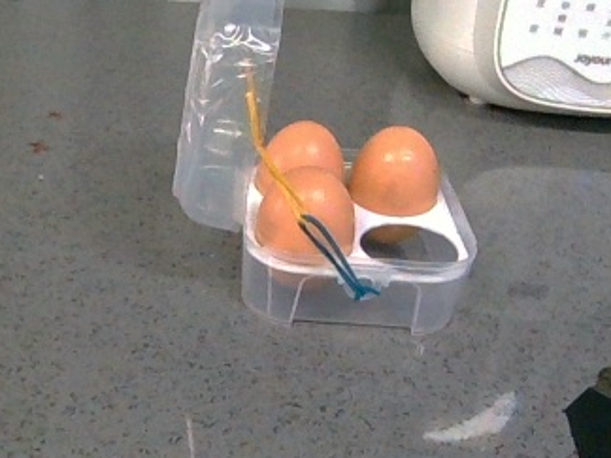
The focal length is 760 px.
The 3D distance between the point at (x=425, y=72) and the point at (x=406, y=264) comes to 350 millimeters.
The point at (x=353, y=387) is at a depth of 303 millimeters.
The point at (x=406, y=264) has a depth from the camera of 320 millimeters.
The point at (x=276, y=16) appears at a camera distance of 272 millimeters.
Between the point at (x=231, y=187) and the point at (x=185, y=245), the one lying at greater depth is the point at (x=185, y=245).
The point at (x=276, y=16) lies at a distance from the point at (x=231, y=187) of about 69 millimeters.
